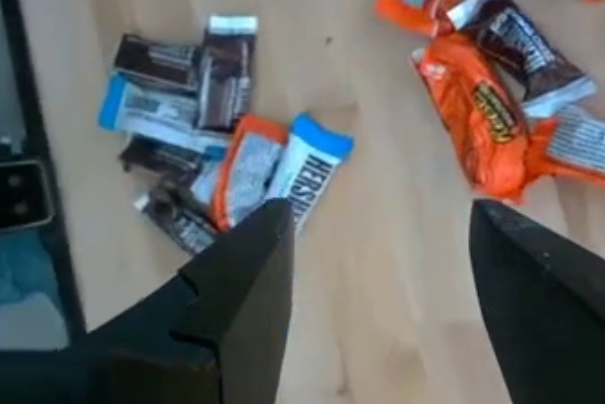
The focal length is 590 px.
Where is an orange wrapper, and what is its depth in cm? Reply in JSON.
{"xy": [478, 110], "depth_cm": 27.2}
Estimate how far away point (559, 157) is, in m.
0.26
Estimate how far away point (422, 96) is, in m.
0.30
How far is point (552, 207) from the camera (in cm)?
27.8
